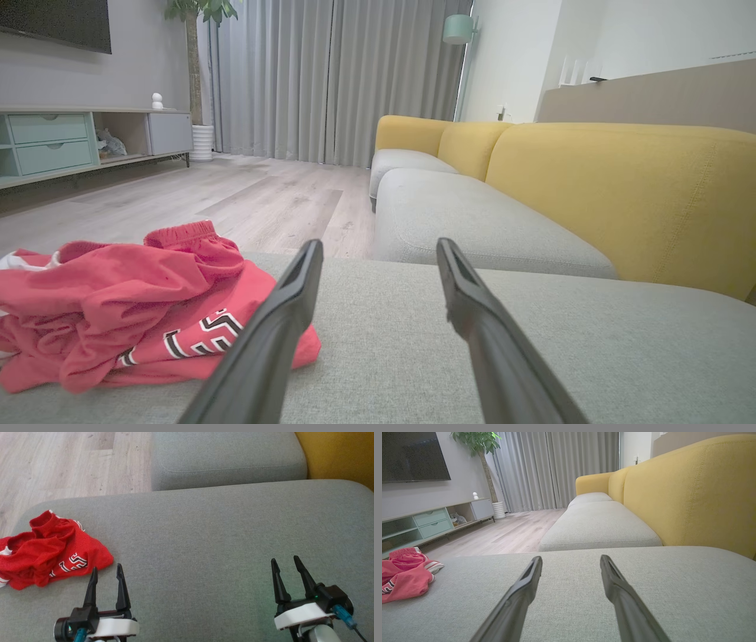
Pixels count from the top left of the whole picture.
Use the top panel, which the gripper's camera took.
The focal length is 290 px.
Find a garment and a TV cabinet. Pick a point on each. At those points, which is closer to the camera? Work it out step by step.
Garment: at (130, 307), depth ≈ 20.4 cm
TV cabinet: at (71, 140), depth ≈ 151.5 cm
Depths: 20.4 < 151.5
Closer: garment
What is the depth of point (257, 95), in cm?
339.9
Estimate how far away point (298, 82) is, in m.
3.375
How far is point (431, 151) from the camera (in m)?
2.793
